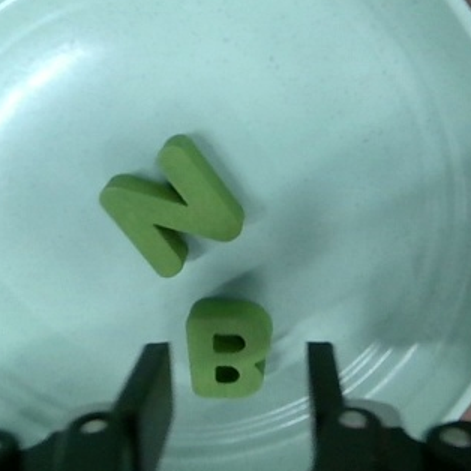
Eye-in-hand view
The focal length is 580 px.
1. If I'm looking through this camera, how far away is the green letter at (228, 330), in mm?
The depth is 165 mm.
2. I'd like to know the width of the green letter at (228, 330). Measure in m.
It's about 0.024 m across.
